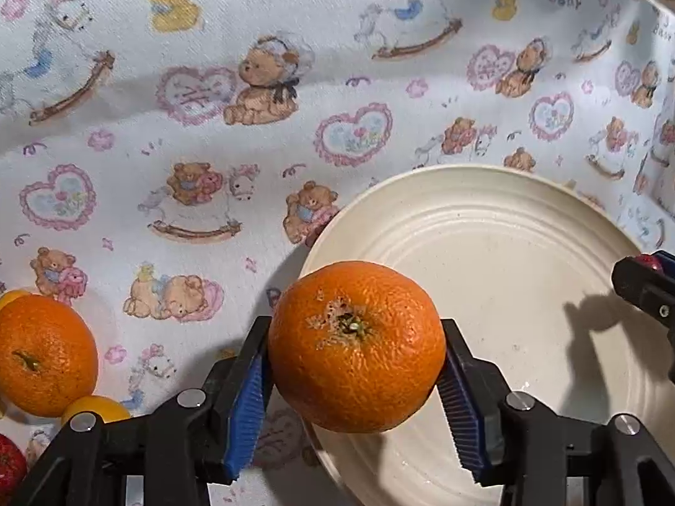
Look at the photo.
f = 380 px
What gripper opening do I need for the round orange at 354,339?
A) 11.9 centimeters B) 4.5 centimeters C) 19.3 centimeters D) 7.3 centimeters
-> B) 4.5 centimeters
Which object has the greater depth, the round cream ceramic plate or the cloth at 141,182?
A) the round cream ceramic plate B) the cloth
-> A) the round cream ceramic plate
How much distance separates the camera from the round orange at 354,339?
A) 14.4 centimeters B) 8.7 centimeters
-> B) 8.7 centimeters
